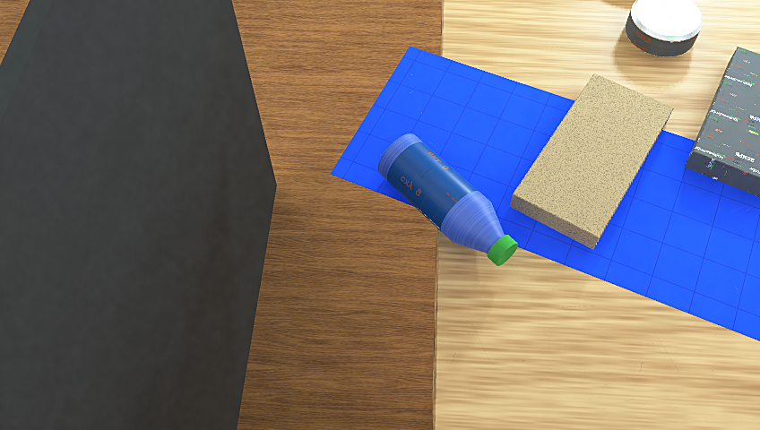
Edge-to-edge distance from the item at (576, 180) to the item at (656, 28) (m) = 0.084
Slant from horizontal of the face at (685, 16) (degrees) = 0
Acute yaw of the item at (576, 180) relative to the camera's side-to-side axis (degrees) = 57
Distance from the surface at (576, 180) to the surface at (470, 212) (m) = 0.133
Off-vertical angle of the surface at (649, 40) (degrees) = 1
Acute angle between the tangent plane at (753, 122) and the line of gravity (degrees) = 90
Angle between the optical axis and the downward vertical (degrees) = 32
